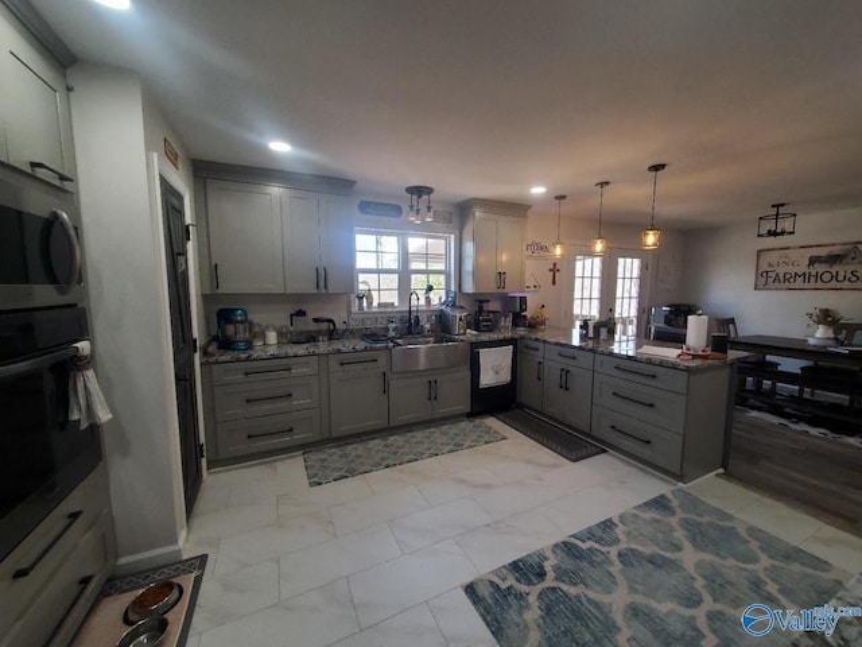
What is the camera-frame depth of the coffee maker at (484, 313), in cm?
409.0
